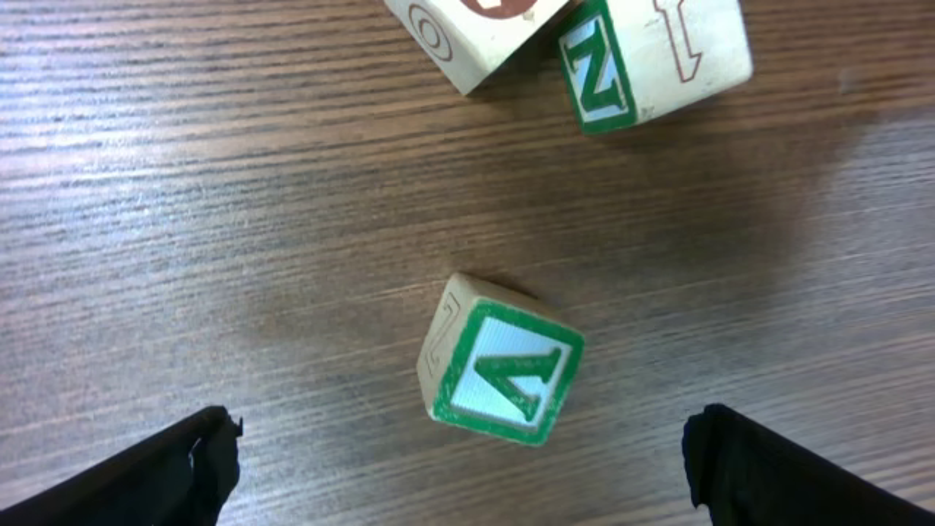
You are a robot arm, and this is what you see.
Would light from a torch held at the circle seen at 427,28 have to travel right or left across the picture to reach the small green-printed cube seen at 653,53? right
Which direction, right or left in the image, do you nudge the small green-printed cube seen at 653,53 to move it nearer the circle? left
